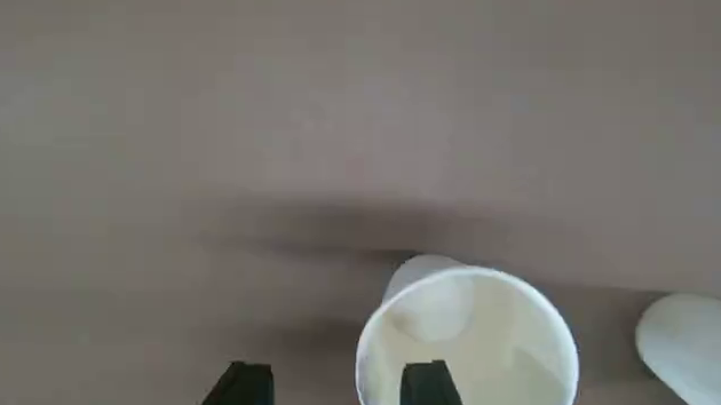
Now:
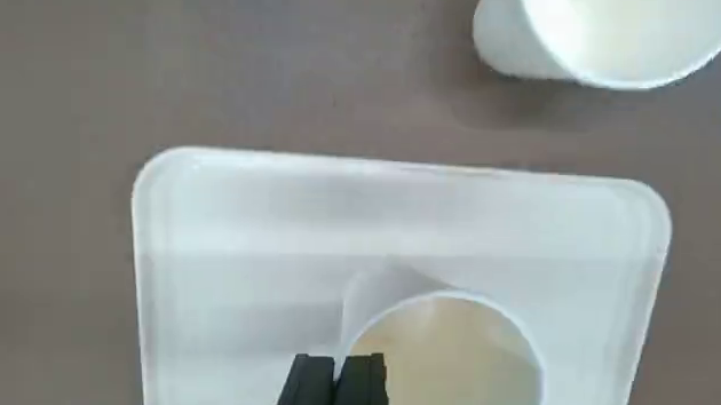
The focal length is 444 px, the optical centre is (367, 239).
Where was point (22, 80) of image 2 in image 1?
[231, 345]
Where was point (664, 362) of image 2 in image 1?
out of view
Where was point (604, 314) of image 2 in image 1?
out of view
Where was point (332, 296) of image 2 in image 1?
out of view
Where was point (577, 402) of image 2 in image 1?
out of view
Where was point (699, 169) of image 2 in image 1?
out of view
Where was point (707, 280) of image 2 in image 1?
out of view
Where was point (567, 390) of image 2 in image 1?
out of view
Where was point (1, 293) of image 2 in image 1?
out of view
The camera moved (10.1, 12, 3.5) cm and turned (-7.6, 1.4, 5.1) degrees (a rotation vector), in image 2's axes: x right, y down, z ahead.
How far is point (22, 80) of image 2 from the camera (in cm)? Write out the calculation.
Same point in image 1: (231, 345)
Lens distortion: small
Without the rotation = (231, 345) rotated by (7.6, -1.4, -5.1) degrees = (230, 297)
Disparity in y = 297 - 80 = 217 px
Pixels from centre = 297 - 239 = 58 px
Depth = (focal length × move down - pixels from centre × move ahead) / disparity = (444 × 12 - 58 × 3.5) / 217 = (5328 - 203) / 217 = 5125 / 217 = 23.6 cm
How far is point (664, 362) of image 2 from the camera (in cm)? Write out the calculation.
Same point in image 1: out of view, so can't triangulate
Depth by eye ≈ 28.6 cm
